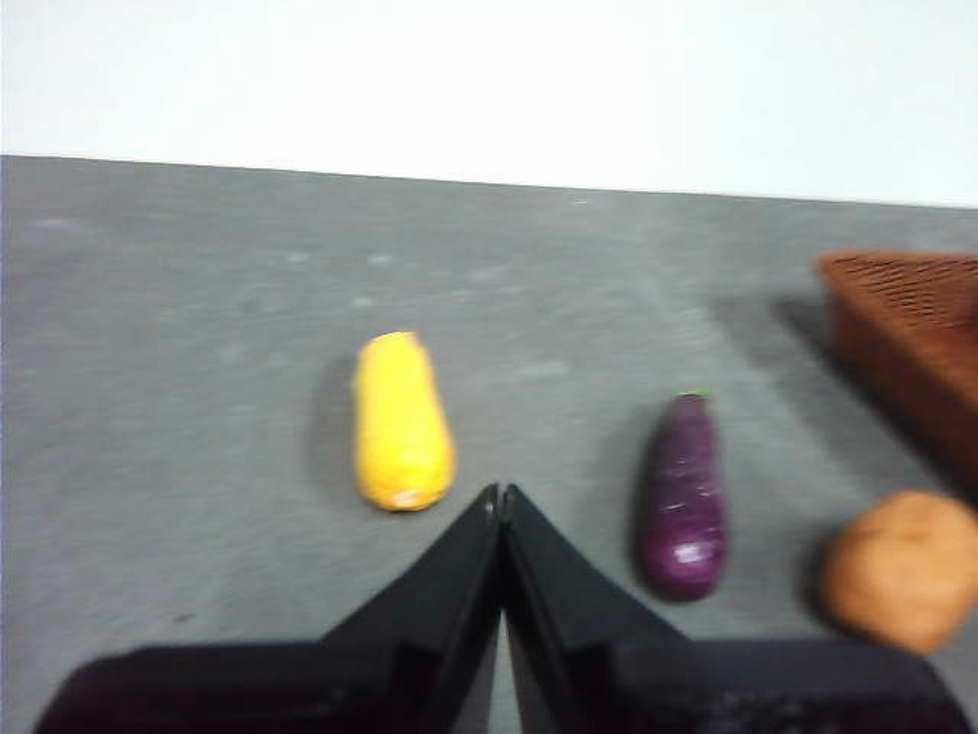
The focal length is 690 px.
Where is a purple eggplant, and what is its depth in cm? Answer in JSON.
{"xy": [680, 528], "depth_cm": 30.1}
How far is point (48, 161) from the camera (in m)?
0.642
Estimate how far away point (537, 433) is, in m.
0.401
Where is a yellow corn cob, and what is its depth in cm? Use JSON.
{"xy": [405, 450], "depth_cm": 32.2}
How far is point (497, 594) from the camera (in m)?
0.117
